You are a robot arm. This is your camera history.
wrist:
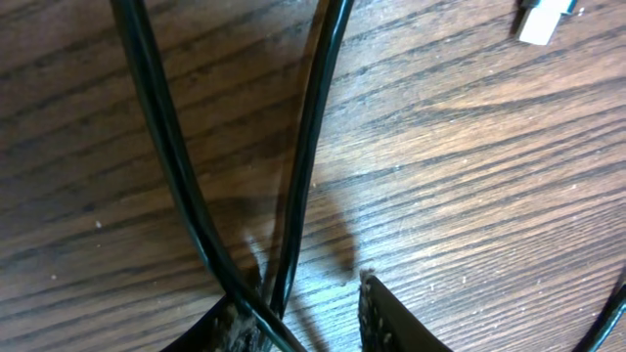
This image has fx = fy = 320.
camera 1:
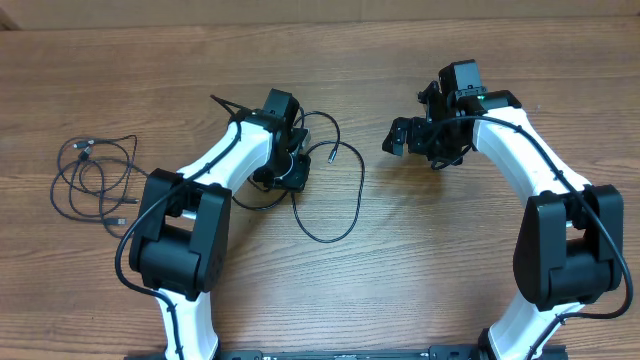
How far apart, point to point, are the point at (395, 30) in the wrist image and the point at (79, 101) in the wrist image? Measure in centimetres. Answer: About 7.3 centimeters.
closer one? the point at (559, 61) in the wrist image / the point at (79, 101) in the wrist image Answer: The point at (79, 101) in the wrist image.
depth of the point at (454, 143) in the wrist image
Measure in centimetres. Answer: About 9.1 centimeters.
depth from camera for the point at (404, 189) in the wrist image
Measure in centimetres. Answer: About 9.4 centimeters.
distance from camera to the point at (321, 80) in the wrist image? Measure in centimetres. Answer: About 7.5 centimeters.
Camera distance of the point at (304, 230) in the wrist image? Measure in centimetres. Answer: About 9.2 centimeters.
